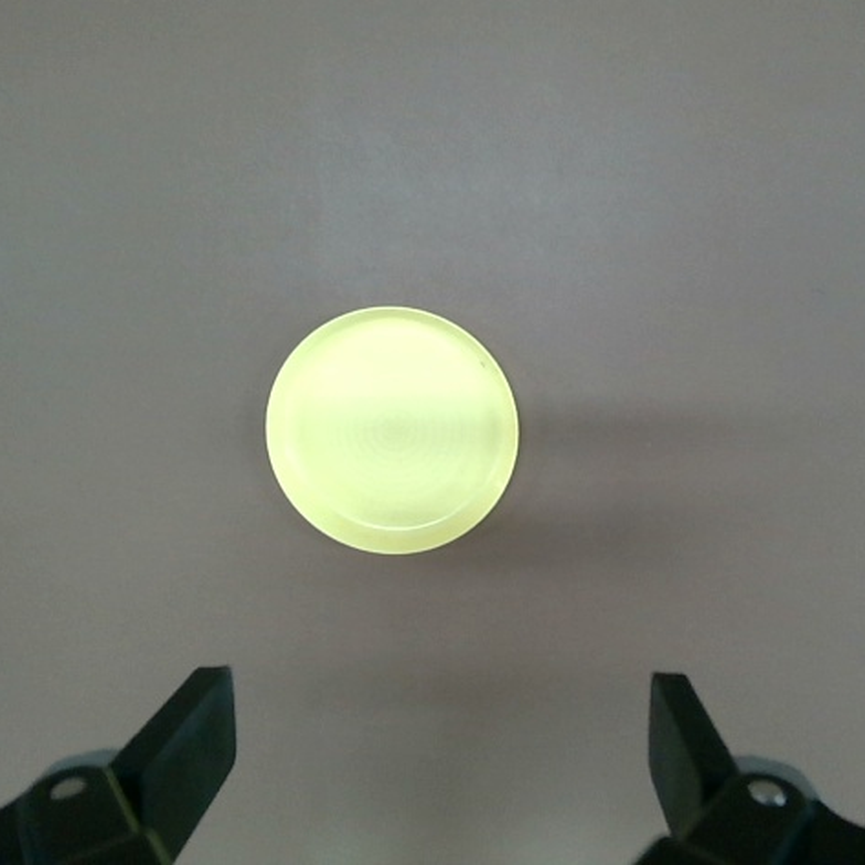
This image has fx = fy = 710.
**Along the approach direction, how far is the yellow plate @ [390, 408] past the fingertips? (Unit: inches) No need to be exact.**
Roughly 15 in.

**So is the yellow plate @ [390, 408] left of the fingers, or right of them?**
Left.

